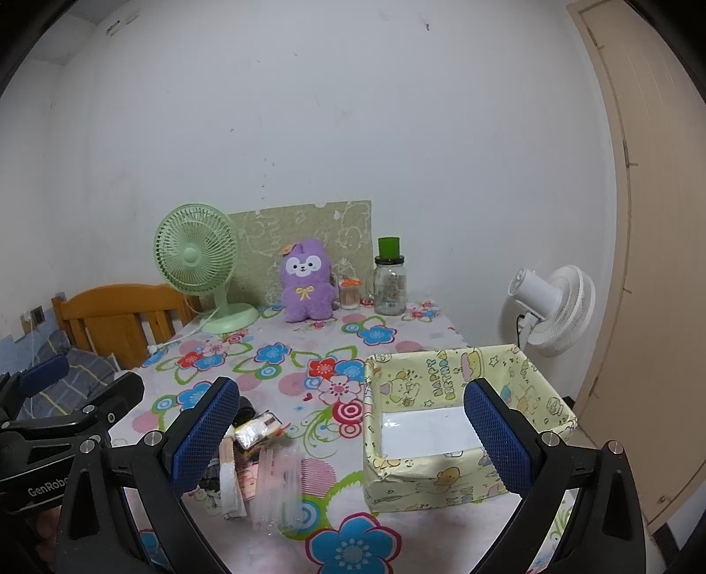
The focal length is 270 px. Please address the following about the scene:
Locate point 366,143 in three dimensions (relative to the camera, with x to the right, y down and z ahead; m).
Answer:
(0.044, -0.440, 0.659)

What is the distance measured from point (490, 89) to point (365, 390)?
93.8 centimetres

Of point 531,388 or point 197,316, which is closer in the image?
point 531,388

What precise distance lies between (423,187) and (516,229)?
0.342m

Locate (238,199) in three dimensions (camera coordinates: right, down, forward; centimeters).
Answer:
(-32.4, -29.7, 69.9)

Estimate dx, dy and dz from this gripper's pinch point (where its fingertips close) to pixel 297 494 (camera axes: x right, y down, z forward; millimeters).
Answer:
(-54, 155, 90)

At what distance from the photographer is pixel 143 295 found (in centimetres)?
73.6

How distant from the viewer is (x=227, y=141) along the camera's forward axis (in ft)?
2.081

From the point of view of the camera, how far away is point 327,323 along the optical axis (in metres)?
0.648

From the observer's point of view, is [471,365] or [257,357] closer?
[471,365]

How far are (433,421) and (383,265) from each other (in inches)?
15.91

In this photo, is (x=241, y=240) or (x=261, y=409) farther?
(x=241, y=240)

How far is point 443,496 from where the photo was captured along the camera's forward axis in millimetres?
186

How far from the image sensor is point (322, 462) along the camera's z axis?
0.910 ft

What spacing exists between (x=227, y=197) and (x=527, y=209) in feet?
3.090

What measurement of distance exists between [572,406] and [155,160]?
210.1cm

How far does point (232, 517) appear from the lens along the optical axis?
0.619 feet

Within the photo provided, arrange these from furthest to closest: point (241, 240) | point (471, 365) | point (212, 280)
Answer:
1. point (241, 240)
2. point (212, 280)
3. point (471, 365)

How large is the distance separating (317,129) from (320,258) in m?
0.370

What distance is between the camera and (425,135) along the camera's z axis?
2.135 feet

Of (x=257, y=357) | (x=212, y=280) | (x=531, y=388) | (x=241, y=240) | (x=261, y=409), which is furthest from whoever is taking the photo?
(x=241, y=240)

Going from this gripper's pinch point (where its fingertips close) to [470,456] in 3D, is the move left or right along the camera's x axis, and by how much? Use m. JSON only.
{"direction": "right", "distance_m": 0.087}

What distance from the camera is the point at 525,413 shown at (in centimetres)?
24.6

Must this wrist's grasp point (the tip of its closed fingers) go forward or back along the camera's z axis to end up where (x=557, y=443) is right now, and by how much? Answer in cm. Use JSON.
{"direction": "back", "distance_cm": 7.2}

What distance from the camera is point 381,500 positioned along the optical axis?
0.190 m

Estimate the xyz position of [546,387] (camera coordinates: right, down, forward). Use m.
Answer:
(0.203, 0.088, 0.219)

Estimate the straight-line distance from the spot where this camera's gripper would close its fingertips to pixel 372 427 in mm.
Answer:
106
